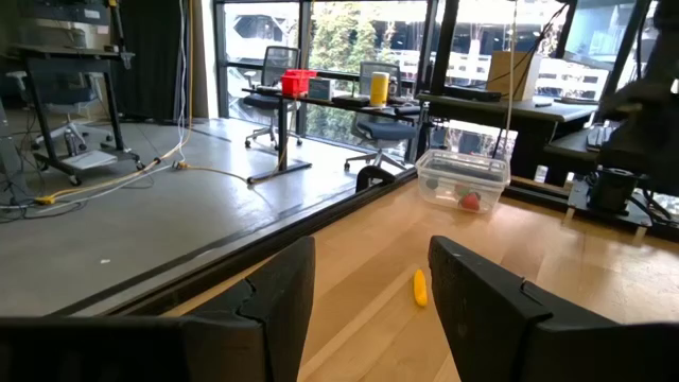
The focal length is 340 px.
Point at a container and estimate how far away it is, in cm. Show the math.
Position in the image: (463, 179)
Opposite edges: (419, 172), (503, 189)
Span in the image = √((503 - 419)² + (189 - 172)²) = 86 px
Physical span ≈ 14.5 cm
Depth = focal length × physical span / span in the image = 340 × 14.5 / 86 = 57.3 cm
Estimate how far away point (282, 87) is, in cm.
256.5
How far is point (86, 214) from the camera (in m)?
2.214
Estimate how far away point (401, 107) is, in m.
2.194
